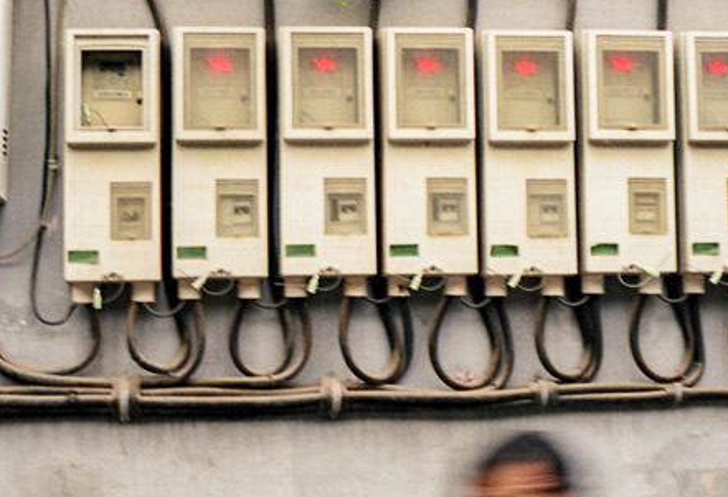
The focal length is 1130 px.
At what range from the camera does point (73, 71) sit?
3.75 metres

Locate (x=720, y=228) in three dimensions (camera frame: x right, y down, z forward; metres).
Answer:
(1.25, -0.07, 3.98)

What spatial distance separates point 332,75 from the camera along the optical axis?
3853 millimetres

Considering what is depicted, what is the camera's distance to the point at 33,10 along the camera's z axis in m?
3.98

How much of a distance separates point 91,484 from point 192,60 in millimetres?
1499

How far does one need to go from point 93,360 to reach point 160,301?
307 mm

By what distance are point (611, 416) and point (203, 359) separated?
148 cm

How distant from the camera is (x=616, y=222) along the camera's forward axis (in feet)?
12.9

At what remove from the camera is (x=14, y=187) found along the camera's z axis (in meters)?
3.95

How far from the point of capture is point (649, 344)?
415cm

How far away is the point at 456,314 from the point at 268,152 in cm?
89

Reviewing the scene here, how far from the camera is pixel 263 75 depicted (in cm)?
382

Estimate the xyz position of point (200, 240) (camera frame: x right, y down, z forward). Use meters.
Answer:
(-0.55, -0.03, 3.79)

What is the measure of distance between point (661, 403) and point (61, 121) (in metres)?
2.36

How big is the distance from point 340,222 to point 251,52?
0.65 metres

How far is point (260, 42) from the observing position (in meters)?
3.83

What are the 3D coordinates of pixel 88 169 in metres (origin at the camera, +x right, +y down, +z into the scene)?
(-0.92, -0.26, 3.76)

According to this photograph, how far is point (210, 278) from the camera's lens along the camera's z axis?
382 centimetres
